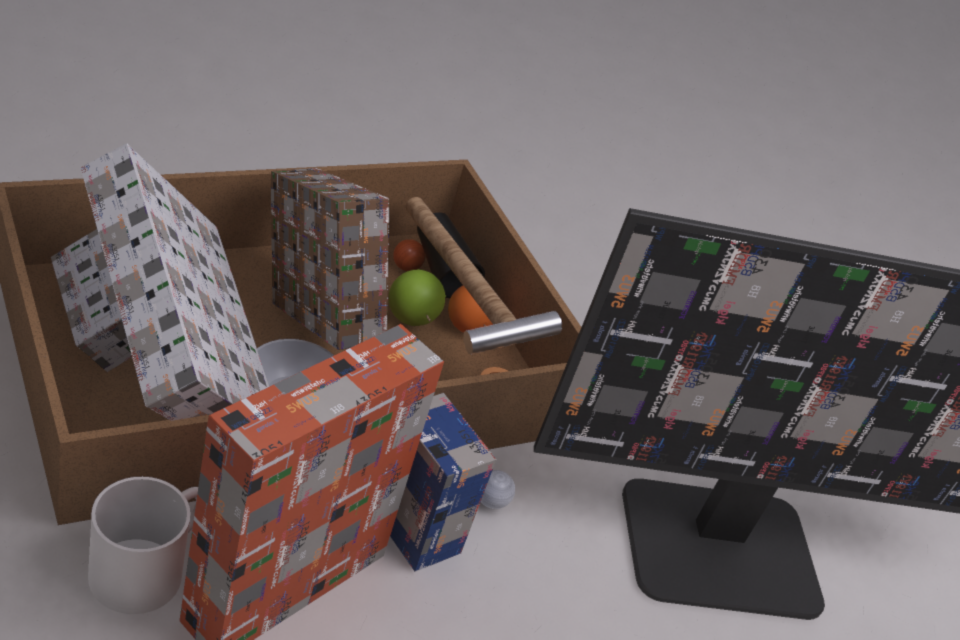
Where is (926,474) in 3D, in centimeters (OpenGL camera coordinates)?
(47.9, -16.6, -128.7)

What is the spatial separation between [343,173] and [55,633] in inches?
26.97

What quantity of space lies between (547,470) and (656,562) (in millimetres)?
166

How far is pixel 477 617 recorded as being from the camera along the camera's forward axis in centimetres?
121.5

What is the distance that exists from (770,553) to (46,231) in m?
0.920

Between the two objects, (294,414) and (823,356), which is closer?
(294,414)

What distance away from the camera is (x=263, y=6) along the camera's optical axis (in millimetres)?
2050

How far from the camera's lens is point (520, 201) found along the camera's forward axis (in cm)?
179.7

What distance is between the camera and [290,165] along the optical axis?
67.78 inches

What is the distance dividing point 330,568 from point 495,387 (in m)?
0.280

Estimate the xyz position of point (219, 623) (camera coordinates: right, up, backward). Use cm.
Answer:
(-23.2, -27.1, -106.9)

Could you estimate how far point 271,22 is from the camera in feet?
6.613

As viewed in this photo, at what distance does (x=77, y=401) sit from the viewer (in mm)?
1294

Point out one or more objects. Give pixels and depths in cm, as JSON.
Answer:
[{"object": "box", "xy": [442, 488], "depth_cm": 115.4}]

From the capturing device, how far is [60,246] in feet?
4.705

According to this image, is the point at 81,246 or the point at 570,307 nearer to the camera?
the point at 81,246

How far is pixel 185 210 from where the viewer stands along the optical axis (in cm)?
132.5

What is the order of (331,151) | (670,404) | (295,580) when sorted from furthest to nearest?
(331,151)
(670,404)
(295,580)
